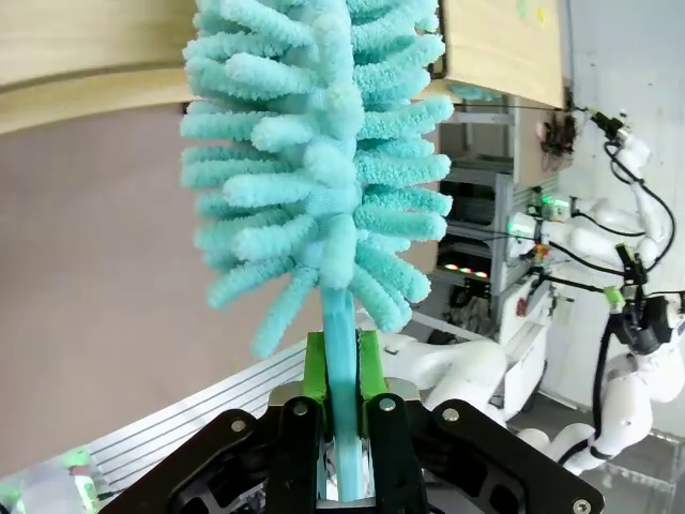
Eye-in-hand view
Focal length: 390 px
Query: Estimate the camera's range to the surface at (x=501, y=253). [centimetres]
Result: 176.1
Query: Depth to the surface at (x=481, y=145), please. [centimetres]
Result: 294.2
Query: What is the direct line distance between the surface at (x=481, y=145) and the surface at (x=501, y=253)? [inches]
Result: 60.5
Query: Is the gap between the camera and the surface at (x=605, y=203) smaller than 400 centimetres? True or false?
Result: true
